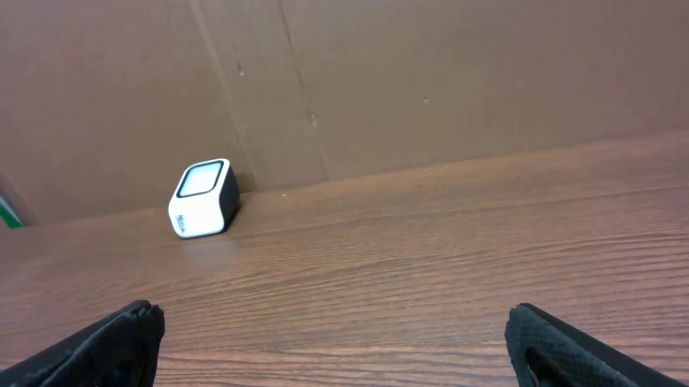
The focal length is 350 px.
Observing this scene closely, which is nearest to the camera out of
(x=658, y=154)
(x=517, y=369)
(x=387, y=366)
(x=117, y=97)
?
(x=517, y=369)

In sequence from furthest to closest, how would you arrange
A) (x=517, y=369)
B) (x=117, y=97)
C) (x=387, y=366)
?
1. (x=117, y=97)
2. (x=387, y=366)
3. (x=517, y=369)

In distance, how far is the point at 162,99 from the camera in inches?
25.38

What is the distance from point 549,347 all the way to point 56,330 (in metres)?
0.556

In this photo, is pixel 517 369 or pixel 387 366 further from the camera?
pixel 387 366

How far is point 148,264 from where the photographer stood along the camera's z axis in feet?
1.744

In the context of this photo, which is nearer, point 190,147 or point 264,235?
point 264,235

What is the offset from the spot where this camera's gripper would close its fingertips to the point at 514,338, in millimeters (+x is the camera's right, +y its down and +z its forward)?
(47, 4, -2)

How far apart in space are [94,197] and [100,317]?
46.4 centimetres

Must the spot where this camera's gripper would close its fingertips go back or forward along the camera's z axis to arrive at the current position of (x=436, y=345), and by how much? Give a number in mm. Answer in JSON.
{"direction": "forward", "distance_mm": 198}

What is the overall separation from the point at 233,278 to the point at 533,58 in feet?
1.732

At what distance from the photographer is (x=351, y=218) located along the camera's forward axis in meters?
0.513

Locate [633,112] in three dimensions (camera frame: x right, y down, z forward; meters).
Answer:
(0.443, -0.121, 0.524)

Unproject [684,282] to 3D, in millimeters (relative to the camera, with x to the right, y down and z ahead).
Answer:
(289, 76, 292)

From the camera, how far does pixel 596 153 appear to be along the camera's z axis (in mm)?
518

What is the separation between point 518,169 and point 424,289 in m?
0.290

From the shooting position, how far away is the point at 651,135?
1.724 ft

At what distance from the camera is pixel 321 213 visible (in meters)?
0.550

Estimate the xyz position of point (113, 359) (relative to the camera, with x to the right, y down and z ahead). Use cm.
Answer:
(-4.8, 3.5, 7.2)

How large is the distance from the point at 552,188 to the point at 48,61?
0.884 metres

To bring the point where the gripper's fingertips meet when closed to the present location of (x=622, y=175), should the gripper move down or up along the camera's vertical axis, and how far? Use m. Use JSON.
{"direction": "up", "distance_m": 0.056}

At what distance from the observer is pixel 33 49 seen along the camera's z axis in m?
0.643

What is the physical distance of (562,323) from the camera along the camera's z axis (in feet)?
0.259

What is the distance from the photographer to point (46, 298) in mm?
510

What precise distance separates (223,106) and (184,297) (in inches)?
13.64

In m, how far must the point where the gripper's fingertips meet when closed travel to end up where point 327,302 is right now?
0.286

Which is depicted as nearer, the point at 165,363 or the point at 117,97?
the point at 165,363
